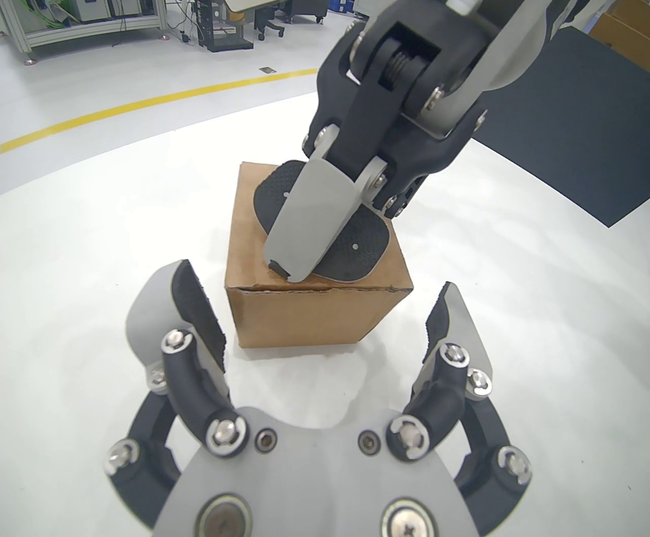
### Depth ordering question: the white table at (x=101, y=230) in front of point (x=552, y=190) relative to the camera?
Yep.

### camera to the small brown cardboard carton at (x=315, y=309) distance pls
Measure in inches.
About 4.9 inches.

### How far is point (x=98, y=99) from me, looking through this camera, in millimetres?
About 1374 millimetres.

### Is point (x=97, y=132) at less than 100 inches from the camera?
Yep.

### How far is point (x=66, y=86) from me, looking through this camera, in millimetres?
About 1411 millimetres.

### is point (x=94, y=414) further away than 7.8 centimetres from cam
Yep.

